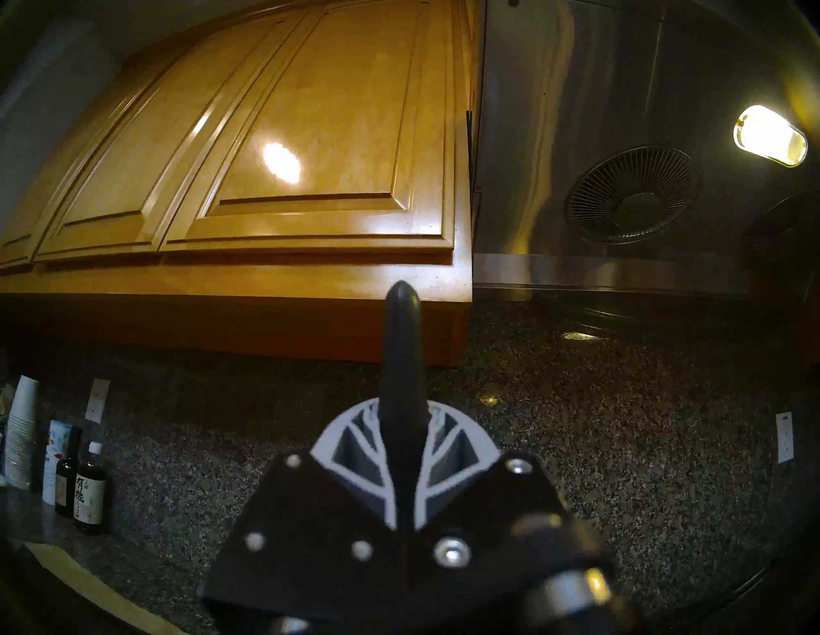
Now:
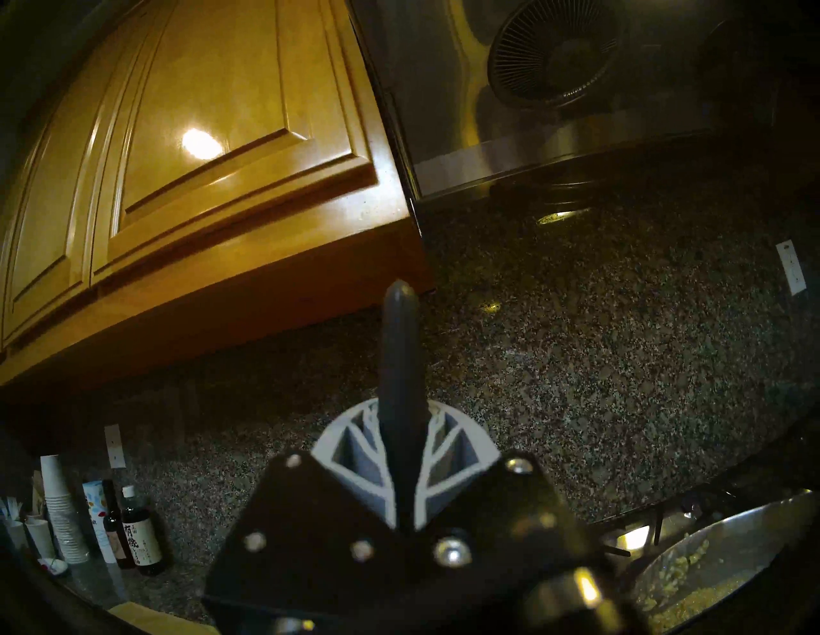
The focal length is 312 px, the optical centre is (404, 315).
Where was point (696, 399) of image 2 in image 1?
[666, 541]
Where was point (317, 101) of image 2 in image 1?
[422, 181]
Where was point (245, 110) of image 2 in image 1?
[359, 163]
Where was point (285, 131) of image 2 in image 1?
[389, 195]
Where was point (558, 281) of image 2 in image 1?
[572, 396]
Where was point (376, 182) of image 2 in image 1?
[451, 264]
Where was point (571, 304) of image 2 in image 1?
[578, 422]
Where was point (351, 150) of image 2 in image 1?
[441, 232]
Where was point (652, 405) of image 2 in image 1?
[626, 537]
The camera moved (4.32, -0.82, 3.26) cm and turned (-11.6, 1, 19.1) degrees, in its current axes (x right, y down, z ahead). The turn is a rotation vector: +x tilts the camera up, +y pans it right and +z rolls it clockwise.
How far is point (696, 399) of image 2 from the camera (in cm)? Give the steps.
Same point in image 1: (666, 541)
Lens distortion: too large to triangulate
Estimated depth ~ 45.1 cm
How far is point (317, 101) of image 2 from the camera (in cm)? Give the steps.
Same point in image 1: (422, 181)
Lens distortion: too large to triangulate
Estimated depth ~ 31.8 cm
